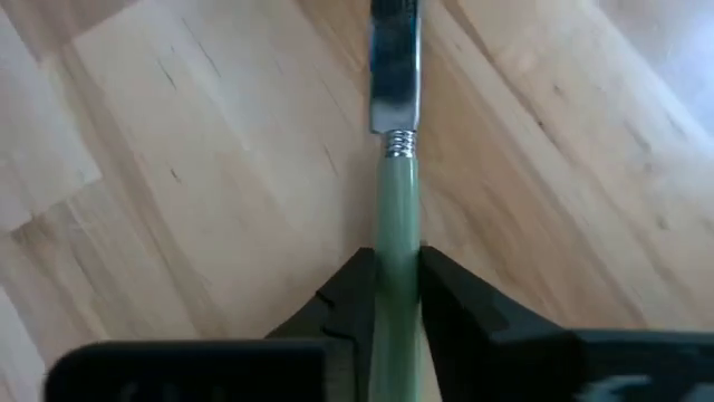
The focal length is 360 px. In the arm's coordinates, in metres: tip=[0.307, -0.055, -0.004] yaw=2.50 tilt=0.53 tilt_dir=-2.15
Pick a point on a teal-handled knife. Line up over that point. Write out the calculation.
Teal-handled knife: at (395, 57)
Going straight down, the gripper lands at: (398, 263)
Offset right in the image: about 0.000 m
Offset up in the image: about 0.065 m
Image right, in the arm's axes = (cos(yaw), sin(yaw)) = (cos(2.50), sin(2.50)) = (-0.801, 0.598)
Image up, in the arm's axes = (-sin(yaw), cos(yaw)) = (-0.598, -0.801)
Move = offset right * image right + offset up * image up = 0.000 * (-0.801, 0.598) + 0.065 * (-0.598, -0.801) = (-0.039, -0.052) m
New position = tip + move = (0.307, -0.055) + (-0.039, -0.052) = (0.268, -0.107) m
Length of the move = sqrt((-0.039)^2 + (-0.052)^2) = 0.065 m
Lined up to begin with (within 0.02 m)? 0.065 >= 0.02, so no
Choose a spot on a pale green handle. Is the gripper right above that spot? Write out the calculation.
Pale green handle: at (395, 356)
Going straight down, the gripper lands at: (398, 263)
Offset right in the image: about -0.001 m
Offset up in the image: about -0.026 m
Image right, in the arm's axes = (cos(yaw), sin(yaw)) = (cos(2.50), sin(2.50)) = (-0.801, 0.598)
Image up, in the arm's axes = (-sin(yaw), cos(yaw)) = (-0.598, -0.801)
Move = offset right * image right + offset up * image up = -0.001 * (-0.801, 0.598) + (-0.026) * (-0.598, -0.801) = (0.016, 0.020) m
New position = tip + move = (0.307, -0.055) + (0.016, 0.020) = (0.323, -0.035) m
Length of the move = sqrt(0.016^2 + 0.020^2) = 0.026 m
Lined up (within 0.02 m)? 0.026 >= 0.02, so no
